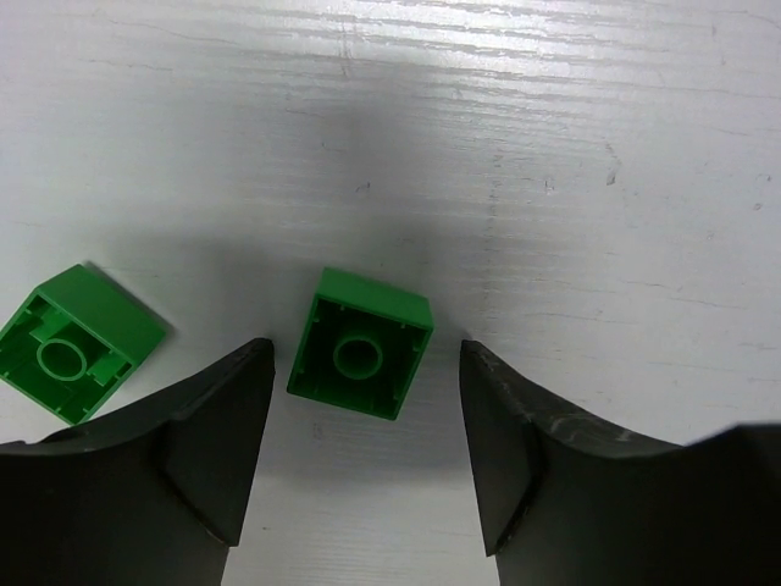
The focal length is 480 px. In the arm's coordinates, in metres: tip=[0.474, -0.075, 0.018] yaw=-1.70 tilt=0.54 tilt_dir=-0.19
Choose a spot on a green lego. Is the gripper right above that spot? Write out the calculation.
Green lego: pixel (77, 338)
Where the gripper would land: (364, 351)
Offset right in the image: about -0.077 m
Offset up in the image: about 0.012 m
Image right, in the arm's axes = (cos(yaw), sin(yaw)) = (cos(-1.70), sin(-1.70)) = (-0.129, -0.992)
Image up, in the arm's axes = (-sin(yaw), cos(yaw)) = (0.992, -0.129)
Move = offset right * image right + offset up * image up = -0.077 * (-0.129, -0.992) + 0.012 * (0.992, -0.129) = (0.022, 0.075) m
New position = tip + move = (0.474, -0.075) + (0.022, 0.075) = (0.496, 0.000) m
Distance to move = sqrt(0.022^2 + 0.075^2) = 0.078 m
Lined up (within 0.02 m)? 0.078 >= 0.02, so no
